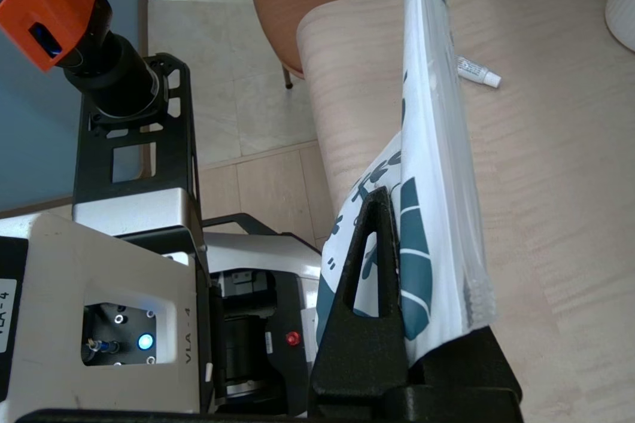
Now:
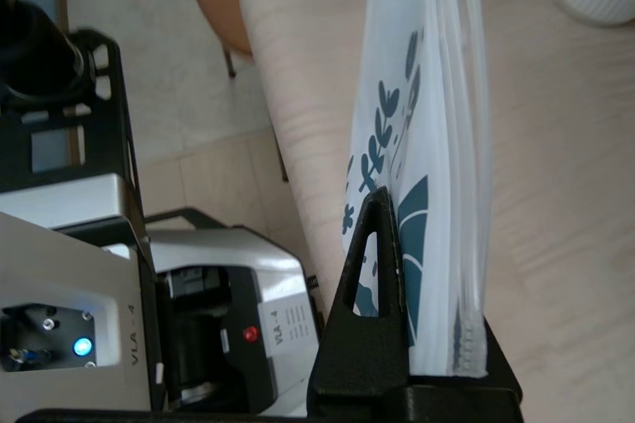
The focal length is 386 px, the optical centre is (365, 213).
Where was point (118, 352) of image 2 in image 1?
[174, 350]
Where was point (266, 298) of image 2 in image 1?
[309, 305]
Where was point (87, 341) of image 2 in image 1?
[149, 337]
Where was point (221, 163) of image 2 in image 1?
[274, 170]
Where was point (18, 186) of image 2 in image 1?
[101, 195]
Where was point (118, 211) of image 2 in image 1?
[180, 222]
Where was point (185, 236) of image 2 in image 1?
[238, 240]
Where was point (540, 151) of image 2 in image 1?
[581, 190]
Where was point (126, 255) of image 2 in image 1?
[185, 262]
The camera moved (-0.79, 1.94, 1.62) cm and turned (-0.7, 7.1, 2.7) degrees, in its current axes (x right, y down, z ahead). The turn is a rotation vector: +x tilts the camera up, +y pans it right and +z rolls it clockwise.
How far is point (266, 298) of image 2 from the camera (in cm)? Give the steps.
In image 1: (309, 305)
Lens distortion: small
With the camera's turn undone = (309, 305) rotated by (0.7, -7.1, -2.7) degrees = (264, 306)
Disparity in y = 306 - 298 = 8 px, too small to triangulate
Depth by eye ≈ 79.5 cm
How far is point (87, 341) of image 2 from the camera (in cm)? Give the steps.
In image 1: (149, 337)
Lens distortion: small
With the camera's turn undone = (149, 337) rotated by (0.7, -7.1, -2.7) degrees = (89, 354)
Disparity in y = 354 - 341 = 13 px
Pixels from centre = 354 - 213 = 141 px
Depth = (focal length × move down - pixels from centre × move ahead) / disparity = (386 × 1.94 - 141 × 1.62) / 13 = (748.84 - 228.42) / 13 = 520.42 / 13 = 40.0 cm
